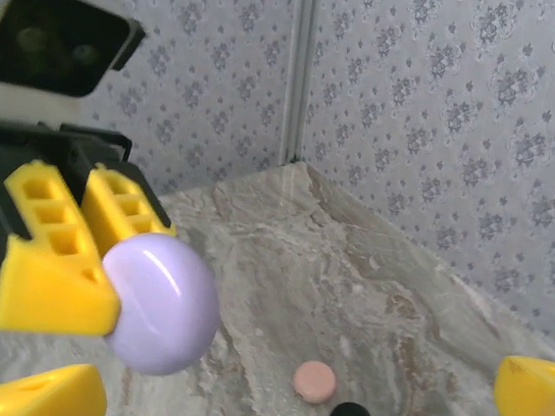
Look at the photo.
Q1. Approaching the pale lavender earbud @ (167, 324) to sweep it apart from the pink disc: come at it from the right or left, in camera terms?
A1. Right.

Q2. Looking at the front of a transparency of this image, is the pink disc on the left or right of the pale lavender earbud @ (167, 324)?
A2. Right.

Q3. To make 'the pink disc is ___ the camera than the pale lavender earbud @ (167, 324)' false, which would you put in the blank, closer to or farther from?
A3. Closer to.

